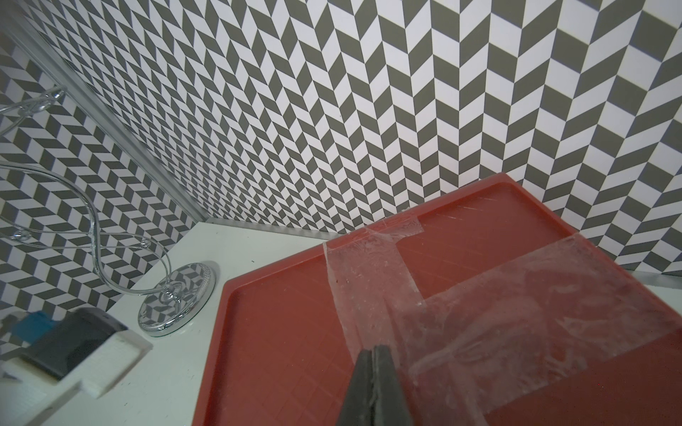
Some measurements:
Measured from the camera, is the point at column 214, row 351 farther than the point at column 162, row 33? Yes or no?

No.

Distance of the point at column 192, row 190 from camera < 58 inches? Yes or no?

Yes.

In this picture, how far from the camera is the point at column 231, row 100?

Approximately 15.2 inches.

